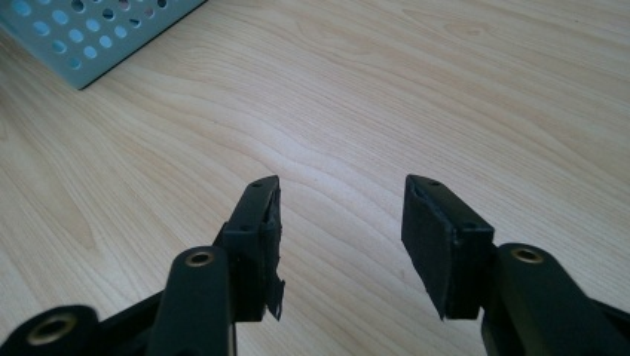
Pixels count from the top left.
### What distance is the point at 537,28 from the camera at? Give it in millimeters. Write numbers in words.
two hundred fifty-two millimetres

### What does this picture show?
A black two-fingered gripper is open above a light wood-grain surface, with part of a blue perforated container in the top left corner.

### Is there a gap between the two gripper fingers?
Yes, there is.

### What is the true 3D distance from the point at 122,128 to the blue basket at 89,37? Give it in millimeters. Write numbers in words.
eighty millimetres

### The blue basket at 89,37 is how far from the camera? Give it in millimeters. Write numbers in words.
two hundred fifty-four millimetres

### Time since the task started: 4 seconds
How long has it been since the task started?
It has been 4 seconds since the task started.

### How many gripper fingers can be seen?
Two fingers.

